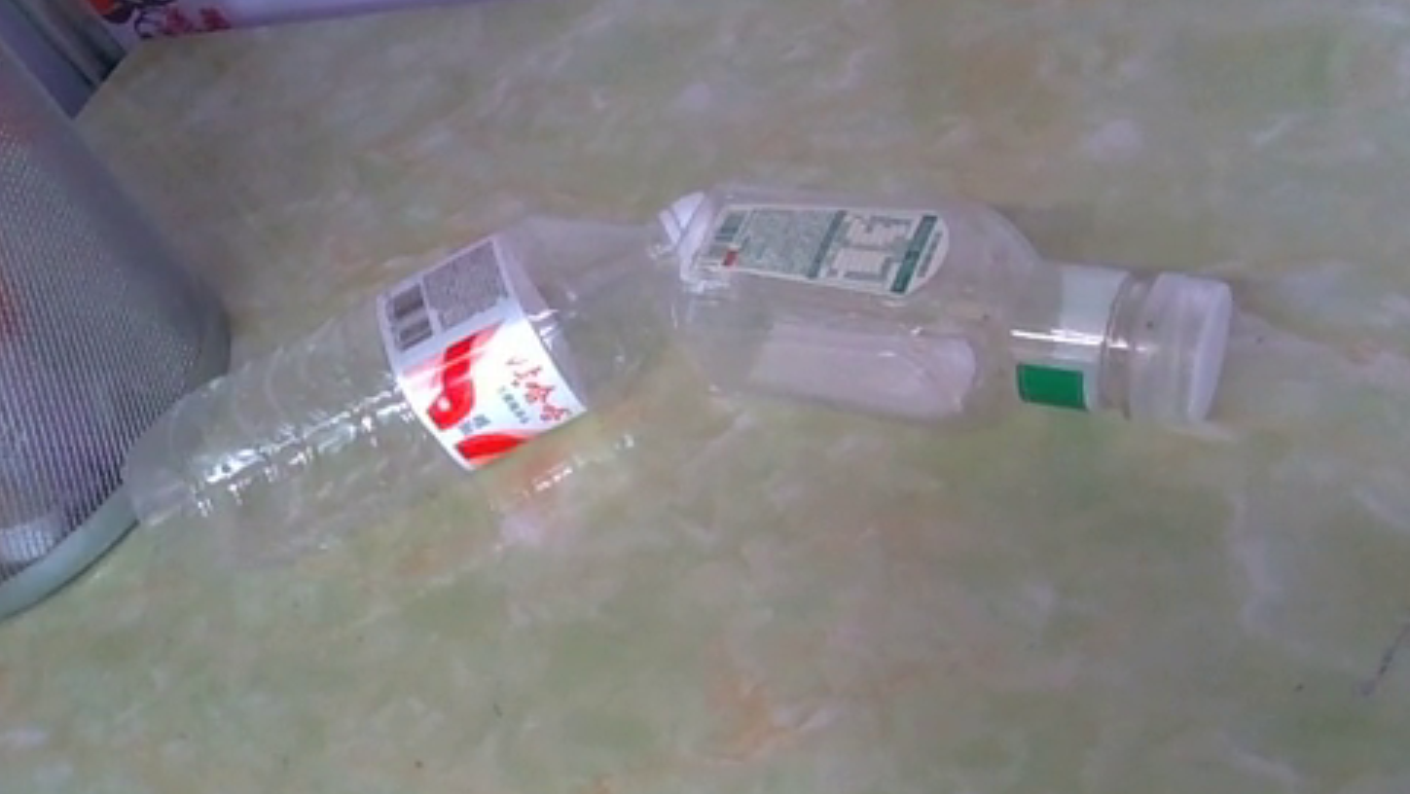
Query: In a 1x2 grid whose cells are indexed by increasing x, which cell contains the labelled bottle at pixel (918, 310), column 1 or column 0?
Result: column 1
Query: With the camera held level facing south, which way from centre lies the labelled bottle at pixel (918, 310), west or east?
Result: west
